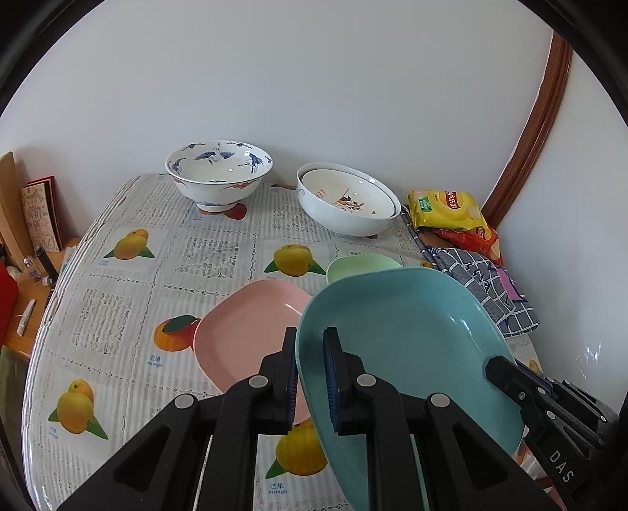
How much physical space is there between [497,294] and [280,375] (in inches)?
19.88

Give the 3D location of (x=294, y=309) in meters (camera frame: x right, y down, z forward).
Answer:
(-0.018, 0.041, 0.273)

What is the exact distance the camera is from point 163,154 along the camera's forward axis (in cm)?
39.7

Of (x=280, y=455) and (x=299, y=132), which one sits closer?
(x=280, y=455)

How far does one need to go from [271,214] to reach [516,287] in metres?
0.57

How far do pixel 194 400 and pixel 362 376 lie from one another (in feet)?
0.20

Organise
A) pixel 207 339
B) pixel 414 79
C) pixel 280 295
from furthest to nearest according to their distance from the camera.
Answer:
pixel 414 79, pixel 280 295, pixel 207 339

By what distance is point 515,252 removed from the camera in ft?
1.75

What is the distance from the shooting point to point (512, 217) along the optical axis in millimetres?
540

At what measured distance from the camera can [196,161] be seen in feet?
1.25

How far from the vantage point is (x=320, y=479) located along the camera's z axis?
166mm

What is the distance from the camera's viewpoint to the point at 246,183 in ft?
1.06

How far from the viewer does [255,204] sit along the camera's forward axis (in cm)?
41.8

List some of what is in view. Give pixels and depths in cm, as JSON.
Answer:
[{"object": "pink plate", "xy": [251, 330], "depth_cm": 24.7}]

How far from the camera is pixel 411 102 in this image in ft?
1.28

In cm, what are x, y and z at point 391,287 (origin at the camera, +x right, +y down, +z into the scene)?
(5.5, 0.9, 15.7)

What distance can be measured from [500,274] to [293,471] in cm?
54.4

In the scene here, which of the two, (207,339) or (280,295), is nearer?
(207,339)
